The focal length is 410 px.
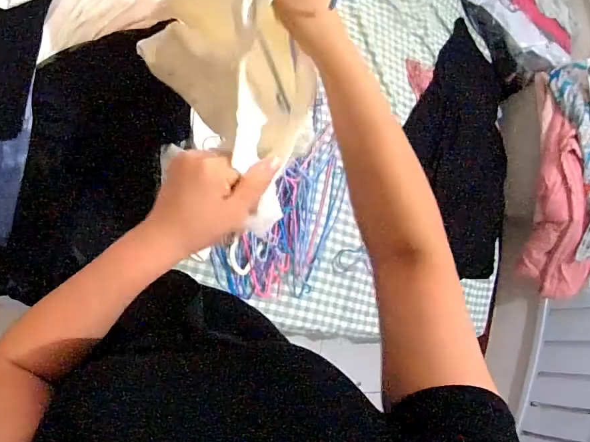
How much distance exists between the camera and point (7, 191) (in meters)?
0.612

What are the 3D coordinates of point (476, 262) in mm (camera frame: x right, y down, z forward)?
(608, 156, 1262)

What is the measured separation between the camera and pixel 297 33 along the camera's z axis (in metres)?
0.329

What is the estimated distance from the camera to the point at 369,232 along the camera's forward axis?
1.273ft

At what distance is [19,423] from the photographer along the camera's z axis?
218mm

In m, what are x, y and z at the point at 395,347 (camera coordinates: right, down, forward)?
(0.095, 0.114, 0.352)

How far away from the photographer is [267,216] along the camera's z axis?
2.631 ft

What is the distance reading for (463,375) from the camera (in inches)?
10.96

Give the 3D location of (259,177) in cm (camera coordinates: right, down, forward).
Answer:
(-3.0, -3.6, 33.8)

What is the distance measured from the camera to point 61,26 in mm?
626

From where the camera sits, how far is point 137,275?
330 mm

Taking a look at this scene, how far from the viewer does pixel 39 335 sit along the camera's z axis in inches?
11.84
